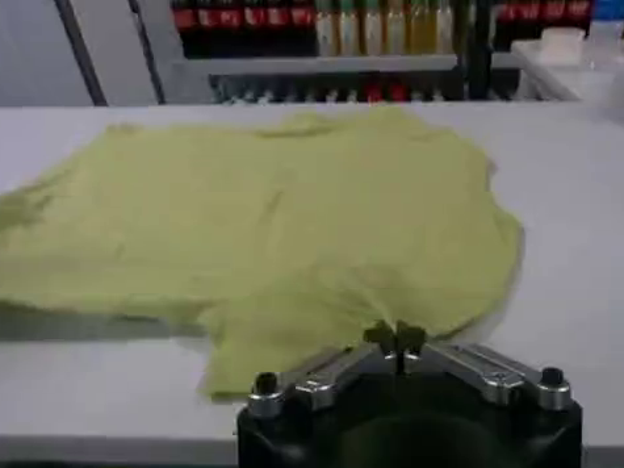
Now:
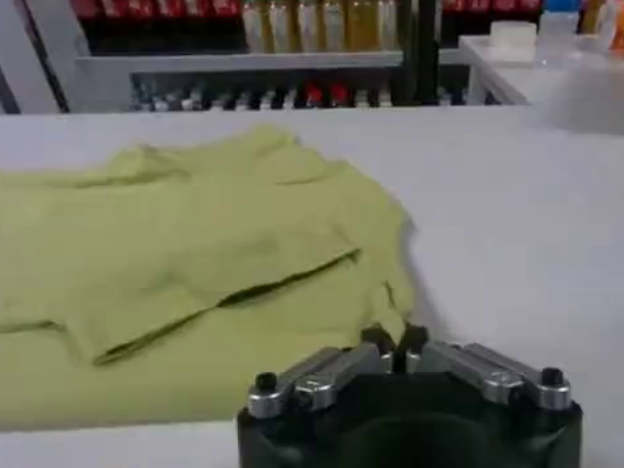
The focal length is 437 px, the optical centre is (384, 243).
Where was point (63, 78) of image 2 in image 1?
[162, 78]
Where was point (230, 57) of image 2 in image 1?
[303, 60]
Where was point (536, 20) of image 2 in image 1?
[586, 26]
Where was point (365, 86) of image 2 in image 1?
[420, 87]
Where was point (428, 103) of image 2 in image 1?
[482, 100]
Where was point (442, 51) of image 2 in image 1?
[494, 56]
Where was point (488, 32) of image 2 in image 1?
[539, 37]
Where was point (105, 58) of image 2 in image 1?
[197, 61]
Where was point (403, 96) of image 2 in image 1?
[456, 96]
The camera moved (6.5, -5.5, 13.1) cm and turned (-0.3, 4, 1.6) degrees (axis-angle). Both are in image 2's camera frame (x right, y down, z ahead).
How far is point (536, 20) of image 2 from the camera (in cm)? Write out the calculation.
In image 1: (586, 26)
Lens distortion: small
Without the rotation = (586, 26) rotated by (0.3, -4, -1.6) degrees = (545, 24)
Disparity in x = 545 − 536 = 9 px, too small to triangulate
Estimated depth ≈ 121.9 cm
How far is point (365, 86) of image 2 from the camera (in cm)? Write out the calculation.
In image 1: (420, 87)
Lens distortion: small
Without the rotation = (420, 87) rotated by (0.3, -4, -1.6) degrees = (385, 84)
Disparity in x = 385 − 365 = 20 px
Pixels from centre = 385 − 384 = 1 px
Depth = (focal length × move right − pixels from centre × move ahead) ÷ disparity = (437 × 6.5 − 1 × 13.1) ÷ 20 = (2840.5 − 13.1) ÷ 20 = 2827.4 ÷ 20 = 141.4 cm
